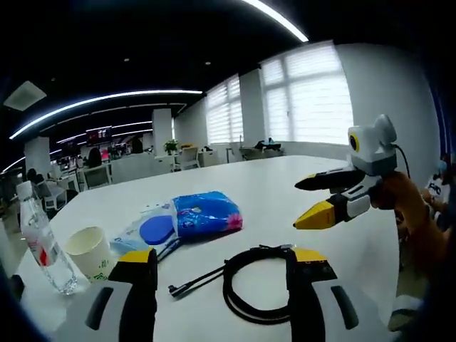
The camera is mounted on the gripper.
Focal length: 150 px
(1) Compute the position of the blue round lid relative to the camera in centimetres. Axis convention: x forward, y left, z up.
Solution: 27.6, 14.5, -10.4
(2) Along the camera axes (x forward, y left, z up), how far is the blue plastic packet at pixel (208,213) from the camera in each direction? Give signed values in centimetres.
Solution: 29.1, 3.4, -6.4
